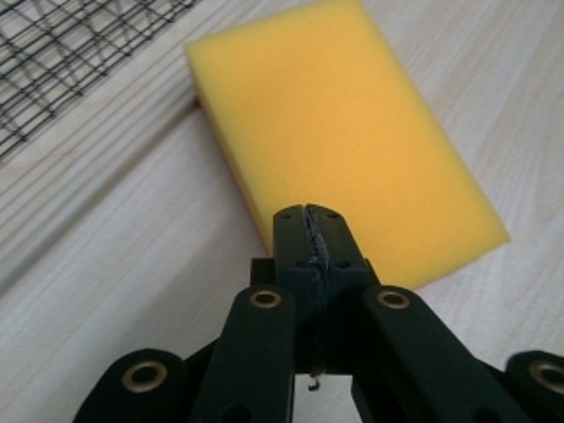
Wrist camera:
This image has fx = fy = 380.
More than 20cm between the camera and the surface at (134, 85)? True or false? false
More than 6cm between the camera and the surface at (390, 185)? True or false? true
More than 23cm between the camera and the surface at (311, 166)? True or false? false
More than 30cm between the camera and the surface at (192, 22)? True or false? false
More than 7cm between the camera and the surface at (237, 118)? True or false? true
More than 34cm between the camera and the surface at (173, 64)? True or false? false
